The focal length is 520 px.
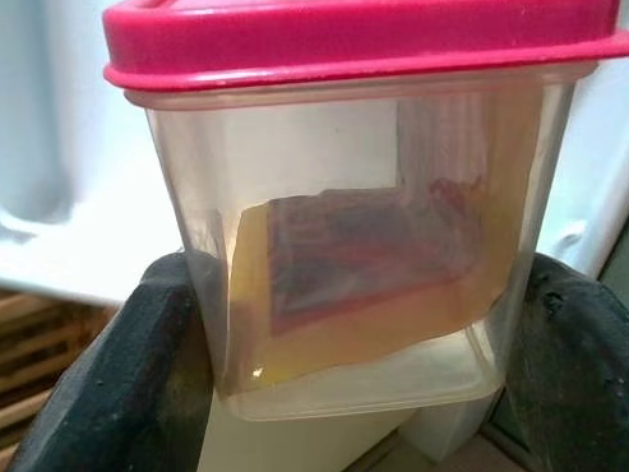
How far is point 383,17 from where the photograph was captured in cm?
5.5

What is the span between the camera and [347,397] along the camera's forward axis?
0.301 feet

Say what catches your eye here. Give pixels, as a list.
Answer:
- clear plastic container (357, 253)

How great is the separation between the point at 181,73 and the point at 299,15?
0.01 meters

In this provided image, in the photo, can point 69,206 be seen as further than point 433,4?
Yes

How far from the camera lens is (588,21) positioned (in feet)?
0.19

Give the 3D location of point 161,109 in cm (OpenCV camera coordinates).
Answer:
(-1.8, -1.5, 6.1)

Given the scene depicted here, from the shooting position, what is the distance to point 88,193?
29.0cm

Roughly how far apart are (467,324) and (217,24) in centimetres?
6.0

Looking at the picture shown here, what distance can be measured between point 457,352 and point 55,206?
271 millimetres

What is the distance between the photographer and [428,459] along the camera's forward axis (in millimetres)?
937

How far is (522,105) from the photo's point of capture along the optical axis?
2.58 inches

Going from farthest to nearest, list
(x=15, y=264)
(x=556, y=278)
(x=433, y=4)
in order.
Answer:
1. (x=15, y=264)
2. (x=556, y=278)
3. (x=433, y=4)

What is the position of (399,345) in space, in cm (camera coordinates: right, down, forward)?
(1.5, 1.9, 8.8)

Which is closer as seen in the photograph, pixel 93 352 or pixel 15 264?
pixel 93 352

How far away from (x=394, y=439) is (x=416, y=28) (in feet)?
3.10

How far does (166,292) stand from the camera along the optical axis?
75 millimetres

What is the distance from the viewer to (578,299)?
0.07 m
